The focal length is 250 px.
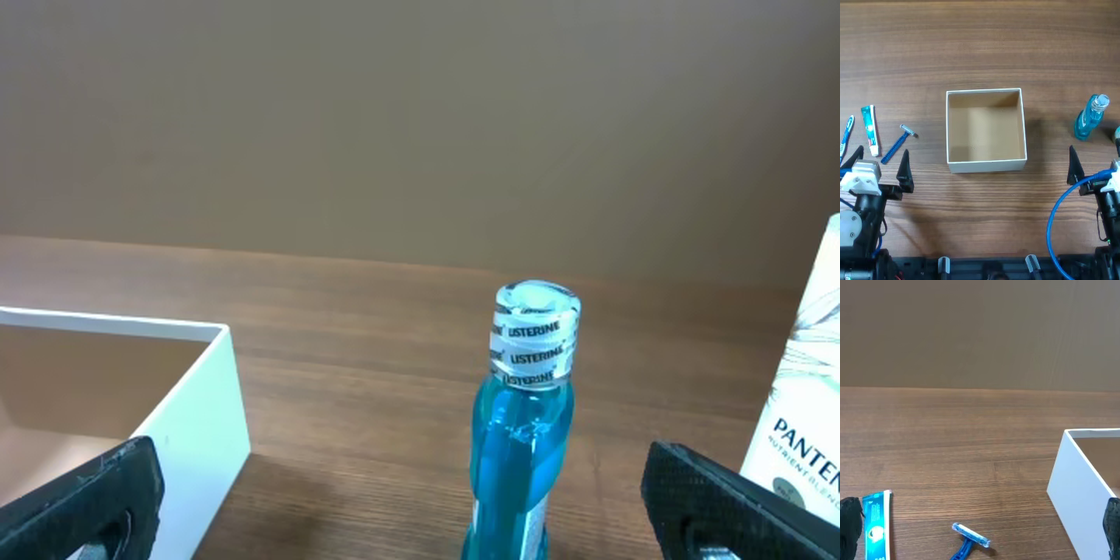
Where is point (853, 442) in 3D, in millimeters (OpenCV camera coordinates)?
(-203, 37, 408)

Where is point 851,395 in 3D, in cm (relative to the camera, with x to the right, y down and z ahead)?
(-27.9, -5.3, 55.1)

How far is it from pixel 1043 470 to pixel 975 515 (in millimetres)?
133

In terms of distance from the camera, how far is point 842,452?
15.15 inches

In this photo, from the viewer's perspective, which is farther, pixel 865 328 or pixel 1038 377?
pixel 1038 377

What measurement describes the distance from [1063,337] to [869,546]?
0.548 metres

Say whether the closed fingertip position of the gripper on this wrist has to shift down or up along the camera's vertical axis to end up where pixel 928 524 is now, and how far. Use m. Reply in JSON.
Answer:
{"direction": "down", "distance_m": 0.085}

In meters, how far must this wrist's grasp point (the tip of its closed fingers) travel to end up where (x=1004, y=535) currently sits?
0.211

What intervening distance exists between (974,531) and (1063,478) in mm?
118

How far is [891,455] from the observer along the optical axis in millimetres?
385

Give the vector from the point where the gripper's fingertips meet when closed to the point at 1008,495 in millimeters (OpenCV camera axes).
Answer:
(37, 66, 237)

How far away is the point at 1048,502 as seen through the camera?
32.6 centimetres

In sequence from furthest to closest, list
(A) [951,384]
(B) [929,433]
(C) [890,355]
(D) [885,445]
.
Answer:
(A) [951,384], (C) [890,355], (B) [929,433], (D) [885,445]

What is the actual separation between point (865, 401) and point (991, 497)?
0.358 metres

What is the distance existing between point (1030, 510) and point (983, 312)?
16.08 inches

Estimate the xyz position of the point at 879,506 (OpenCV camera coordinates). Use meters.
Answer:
(-0.116, 0.099, 0.291)

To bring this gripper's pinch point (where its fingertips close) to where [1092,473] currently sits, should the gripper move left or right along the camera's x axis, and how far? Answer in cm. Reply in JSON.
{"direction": "right", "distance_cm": 10.4}

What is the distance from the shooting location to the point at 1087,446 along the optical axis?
0.304 meters

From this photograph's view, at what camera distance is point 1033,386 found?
0.640m

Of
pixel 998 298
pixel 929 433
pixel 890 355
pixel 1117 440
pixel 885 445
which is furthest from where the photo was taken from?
pixel 890 355

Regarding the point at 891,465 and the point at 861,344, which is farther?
the point at 861,344

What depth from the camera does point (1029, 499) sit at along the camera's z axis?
329 millimetres

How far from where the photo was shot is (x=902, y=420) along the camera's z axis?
0.477 meters

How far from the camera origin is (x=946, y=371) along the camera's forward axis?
594mm

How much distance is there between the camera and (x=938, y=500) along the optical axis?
1.044 feet

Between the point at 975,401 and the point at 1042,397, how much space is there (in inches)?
6.69
